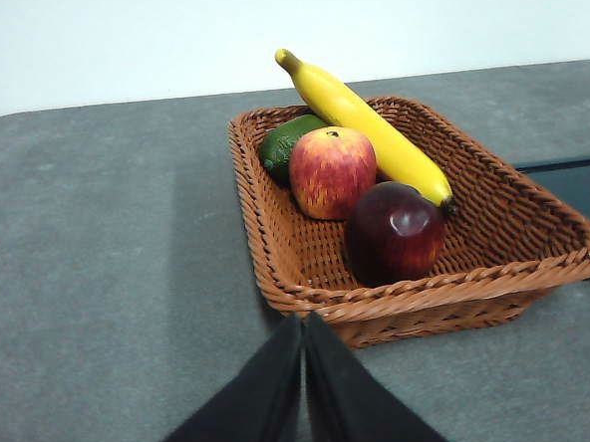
Q1. Distance from camera: which is greater, the green fruit located at (286, 141) or the plum located at (394, 232)?
A1. The green fruit.

Q2. Range to the surface at (140, 73) (centimeters)?
A2. Approximately 66.1 cm.

Q3. Pick the farther one: the banana located at (376, 130) or the red apple located at (332, 172).
A3. The banana.

Q4. Given the desk located at (96, 276) and the wicker basket located at (276, 265), return the one closer to the camera.
A4. The wicker basket.

Q5. Seen from the camera, which is farther off, the surface at (587, 415) or the surface at (111, 103)?
A5. The surface at (111, 103).

Q6. If I'm looking through this camera, how far away is the surface at (72, 18) (centimeters)?
A6. Approximately 60.4 cm.

Q7. Is distance camera to the surface at (179, 310) smaller than 24 cm? (yes/no)
A7. No.

Q8. How far from the plum located at (394, 232) is the red apple located at (332, 172) (centimeters)?
A8. Approximately 8.3 cm.

